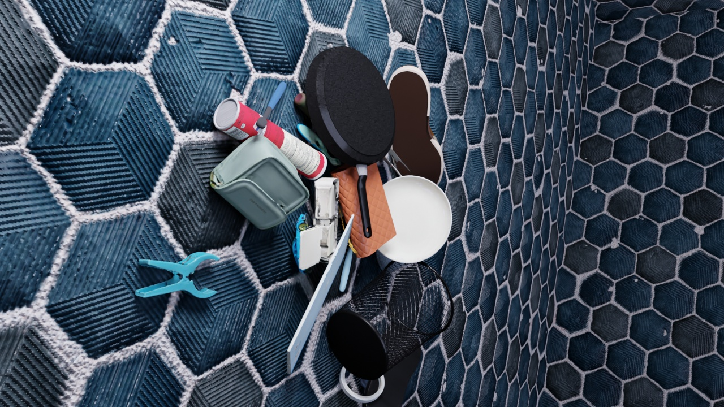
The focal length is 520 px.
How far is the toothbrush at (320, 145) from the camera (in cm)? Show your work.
Edges: (298, 123), (339, 165)
Real span across the view ≈ 10.8 cm
Apparent span = sqrt((339 - 298)^2 + (165 - 123)^2) = 59 px
Distance = focal length * real span / apparent span = 520 * 10.8 / 59 = 95.2 cm
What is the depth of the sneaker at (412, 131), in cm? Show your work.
Edges: (412, 65), (436, 184)
Real span across the view ≈ 27.5 cm
Apparent span = sqrt((436 - 412)^2 + (184 - 65)^2) = 121 px
Distance = focal length * real span / apparent span = 520 * 27.5 / 121 = 118.2 cm
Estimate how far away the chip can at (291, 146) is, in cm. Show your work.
Edges: (216, 107), (326, 168)
Real span across the view ≈ 19.9 cm
Apparent span = sqrt((326 - 216)^2 + (168 - 107)^2) = 126 px
Distance = focal length * real span / apparent span = 520 * 19.9 / 126 = 82.1 cm
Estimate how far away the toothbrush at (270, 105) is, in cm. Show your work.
Edges: (285, 82), (256, 130)
Real span across the view ≈ 8.6 cm
Apparent span = sqrt((285 - 256)^2 + (130 - 82)^2) = 56 px
Distance = focal length * real span / apparent span = 520 * 8.6 / 56 = 79.9 cm
